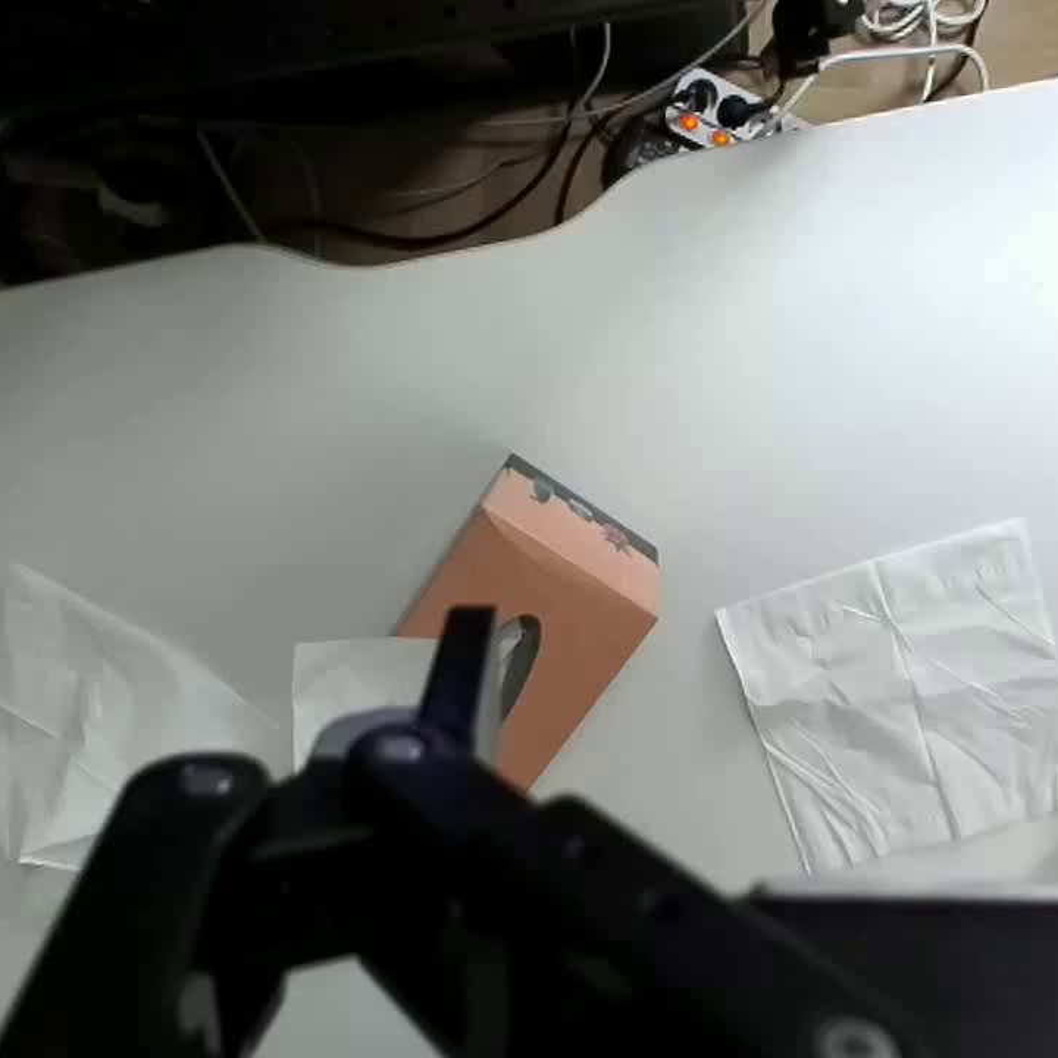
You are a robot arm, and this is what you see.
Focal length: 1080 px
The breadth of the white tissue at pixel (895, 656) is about 20.6 cm.
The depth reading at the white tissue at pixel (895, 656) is 72.8 cm.
